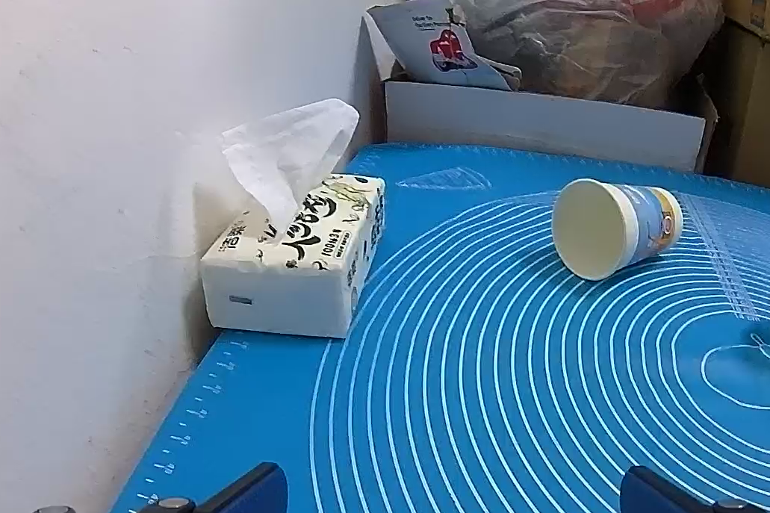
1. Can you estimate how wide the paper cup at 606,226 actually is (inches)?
around 2.4 inches
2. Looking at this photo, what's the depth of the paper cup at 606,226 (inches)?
around 14.1 inches
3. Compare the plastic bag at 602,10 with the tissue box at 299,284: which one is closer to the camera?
the tissue box
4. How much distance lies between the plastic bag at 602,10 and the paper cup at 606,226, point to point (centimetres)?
around 36.1 centimetres
